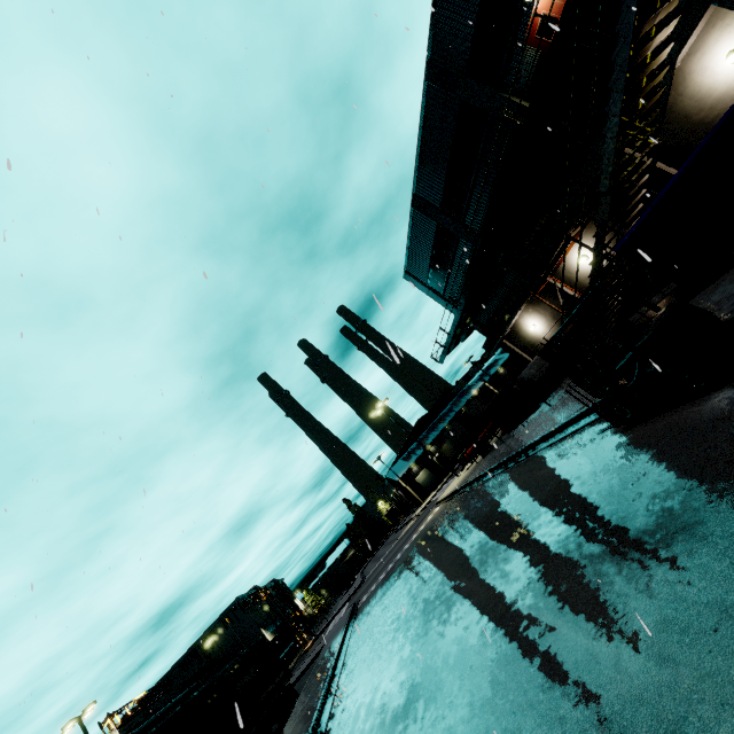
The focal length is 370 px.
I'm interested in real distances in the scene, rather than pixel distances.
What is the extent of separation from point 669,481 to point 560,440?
7.13 meters

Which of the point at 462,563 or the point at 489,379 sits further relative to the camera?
the point at 489,379

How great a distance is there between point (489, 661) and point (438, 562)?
9.37 metres

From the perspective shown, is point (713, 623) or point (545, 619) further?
point (545, 619)

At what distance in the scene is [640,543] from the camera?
14.2 feet

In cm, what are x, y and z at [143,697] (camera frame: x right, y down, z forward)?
(-1953, 2896, 3212)

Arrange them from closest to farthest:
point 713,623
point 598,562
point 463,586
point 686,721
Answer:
point 686,721
point 713,623
point 598,562
point 463,586

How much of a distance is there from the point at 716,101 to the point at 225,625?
9675 cm

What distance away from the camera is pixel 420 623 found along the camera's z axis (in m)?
10.0

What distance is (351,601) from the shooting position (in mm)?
41469

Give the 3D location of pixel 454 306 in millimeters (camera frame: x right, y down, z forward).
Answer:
(7426, -5096, 31062)

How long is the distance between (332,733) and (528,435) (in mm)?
12188

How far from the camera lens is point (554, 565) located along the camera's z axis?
5758 millimetres

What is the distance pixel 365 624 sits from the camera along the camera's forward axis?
18.9 m

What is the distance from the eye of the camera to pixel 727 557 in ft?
10.3

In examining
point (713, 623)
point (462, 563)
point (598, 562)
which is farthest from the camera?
point (462, 563)

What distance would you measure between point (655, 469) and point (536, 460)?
297 inches

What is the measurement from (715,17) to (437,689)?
1949cm

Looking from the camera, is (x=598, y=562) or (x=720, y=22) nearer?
(x=598, y=562)

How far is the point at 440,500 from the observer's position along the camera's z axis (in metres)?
33.1

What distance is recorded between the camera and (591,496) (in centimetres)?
648

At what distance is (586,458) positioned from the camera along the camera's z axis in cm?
816

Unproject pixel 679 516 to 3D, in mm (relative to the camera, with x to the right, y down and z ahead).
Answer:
(3466, 1660, 4070)
